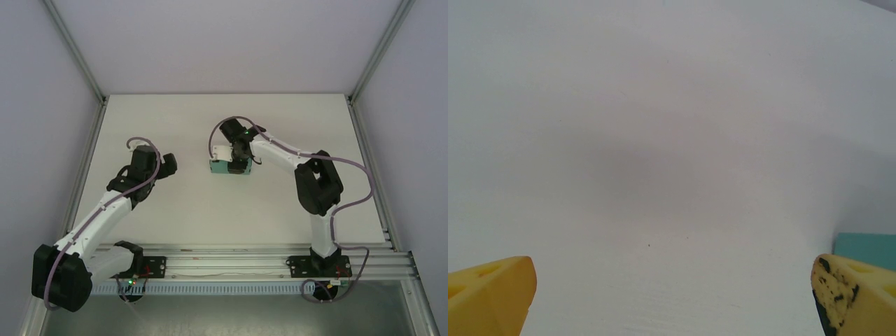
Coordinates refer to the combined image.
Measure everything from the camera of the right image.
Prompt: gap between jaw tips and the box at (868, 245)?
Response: 22.9 centimeters

